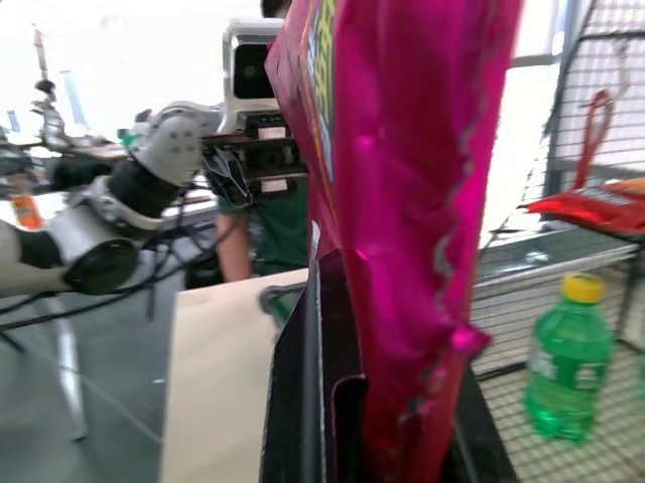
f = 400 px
1. Depth estimate for the surface at (41,258), please. No need to be exact.
330mm.
2. How far apart are the surface at (41,258) and the surface at (576,384) in real space, point to point? No need to be exact.
456mm.
3. Need the closer of the surface at (509,391) and the surface at (457,307) to the camera.
The surface at (457,307).
4. So which is further, the surface at (455,303) or the surface at (577,392)?
The surface at (577,392).
